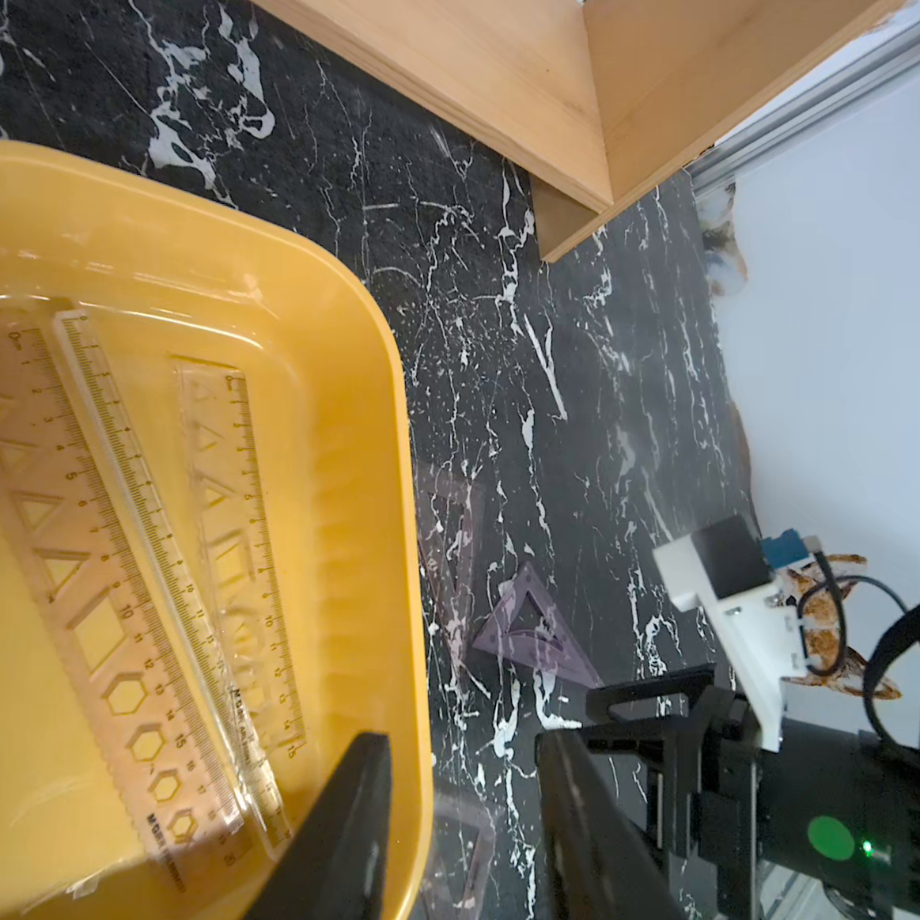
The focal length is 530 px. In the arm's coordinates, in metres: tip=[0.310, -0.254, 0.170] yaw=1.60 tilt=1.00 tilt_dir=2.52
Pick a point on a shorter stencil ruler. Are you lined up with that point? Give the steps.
Shorter stencil ruler: at (247, 553)
Where the gripper would land if it went straight down: (193, 684)
Gap right in the picture ≈ 0.014 m
Gap up in the picture ≈ 0.048 m
Picture right, in the arm's axes = (cos(yaw), sin(yaw)) = (cos(1.60), sin(1.60)) = (-0.029, 1.000)
Picture up, in the arm's axes = (-sin(yaw), cos(yaw)) = (-1.000, -0.029)
Move = gap right × picture right + gap up × picture up = 0.014 × (-0.029, 1.000) + 0.048 × (-1.000, -0.029) = (-0.048, 0.013) m
New position = tip + move = (0.310, -0.254) + (-0.048, 0.013) = (0.262, -0.241) m
Distance to move = √((-0.048)² + 0.013²) = 0.050 m
Lined up (within 0.02 m)? 0.050 ≥ 0.02, so no
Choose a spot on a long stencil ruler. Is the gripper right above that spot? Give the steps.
Long stencil ruler: at (90, 570)
Where the gripper would land if it went straight down: (193, 684)
Gap right in the picture ≈ -0.039 m
Gap up in the picture ≈ 0.039 m
Picture right, in the arm's axes = (cos(yaw), sin(yaw)) = (cos(1.60), sin(1.60)) = (-0.029, 1.000)
Picture up, in the arm's axes = (-sin(yaw), cos(yaw)) = (-1.000, -0.029)
Move = gap right × picture right + gap up × picture up = -0.039 × (-0.029, 1.000) + 0.039 × (-1.000, -0.029) = (-0.038, -0.040) m
New position = tip + move = (0.310, -0.254) + (-0.038, -0.040) = (0.272, -0.294) m
Distance to move = √((-0.038)² + (-0.040)²) = 0.055 m
Lined up (within 0.02 m)? 0.055 ≥ 0.02, so no
